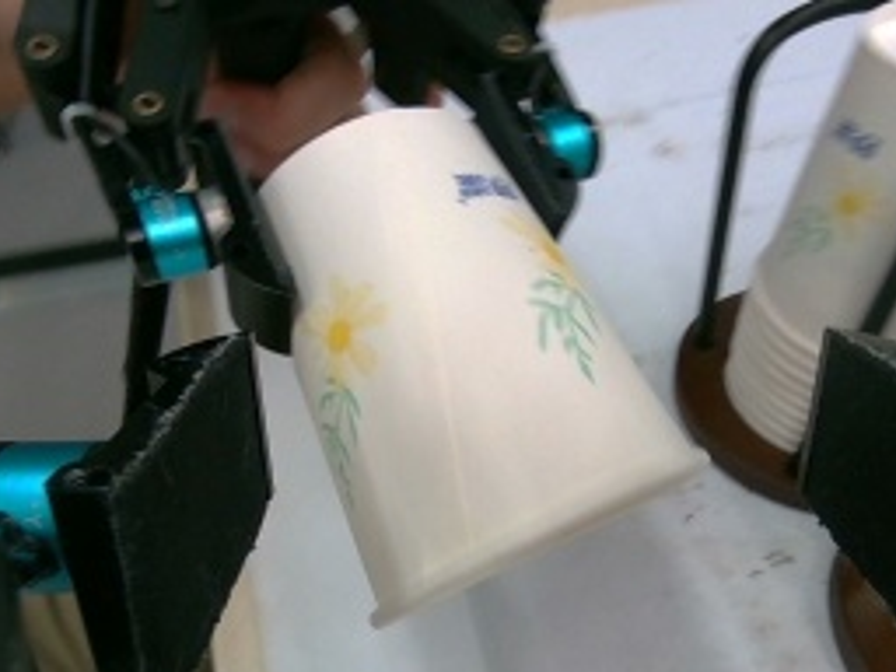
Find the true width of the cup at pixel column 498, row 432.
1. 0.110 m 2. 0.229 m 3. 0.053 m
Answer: 3. 0.053 m
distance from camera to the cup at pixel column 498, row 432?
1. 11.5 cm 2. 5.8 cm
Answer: 1. 11.5 cm
